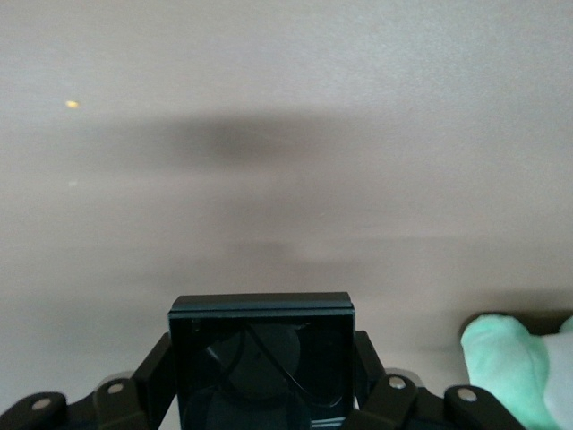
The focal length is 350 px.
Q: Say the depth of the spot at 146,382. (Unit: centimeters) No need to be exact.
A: Around 12 centimeters
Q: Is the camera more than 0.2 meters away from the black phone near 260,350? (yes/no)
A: No
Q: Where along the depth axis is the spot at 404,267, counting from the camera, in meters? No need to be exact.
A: Around 0.22 meters
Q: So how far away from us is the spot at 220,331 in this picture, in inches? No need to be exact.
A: Around 5 inches
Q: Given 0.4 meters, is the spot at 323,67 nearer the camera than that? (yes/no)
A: Yes
